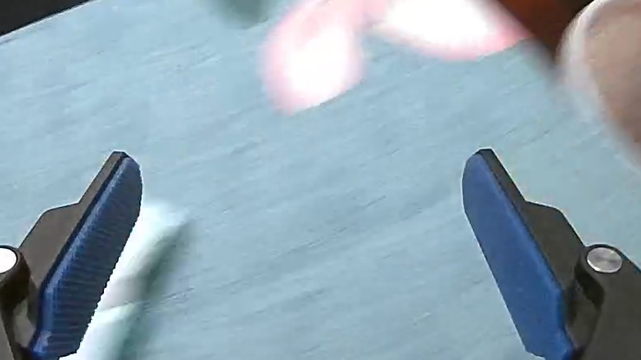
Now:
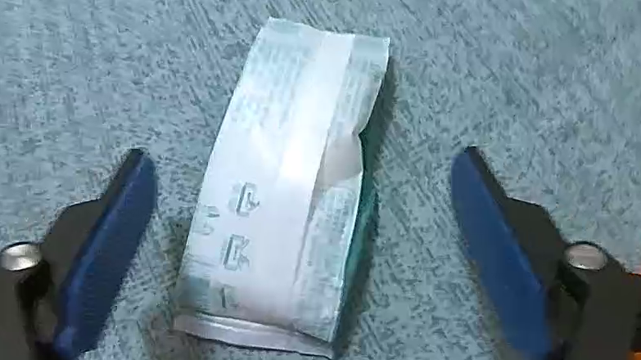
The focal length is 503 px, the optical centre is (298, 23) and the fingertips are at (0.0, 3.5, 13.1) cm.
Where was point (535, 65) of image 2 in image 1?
[298, 244]
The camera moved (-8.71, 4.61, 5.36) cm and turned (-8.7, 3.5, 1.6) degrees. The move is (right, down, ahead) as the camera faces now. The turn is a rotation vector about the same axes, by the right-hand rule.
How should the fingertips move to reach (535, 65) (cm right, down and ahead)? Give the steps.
Same point in image 1: (298, 244)
Lens distortion: too large to triangulate
Depth by eye ≈ 15.1 cm
Right of the camera ≈ 7.7 cm
Down from the camera ≈ 1.4 cm
From the fingertips = (right, down, depth) - fingertips = (7.7, 1.4, 15.1) - (0.0, 3.5, 13.1) = (7.7, -2.1, 2.0) cm
Is that point where the fingertips would close? no
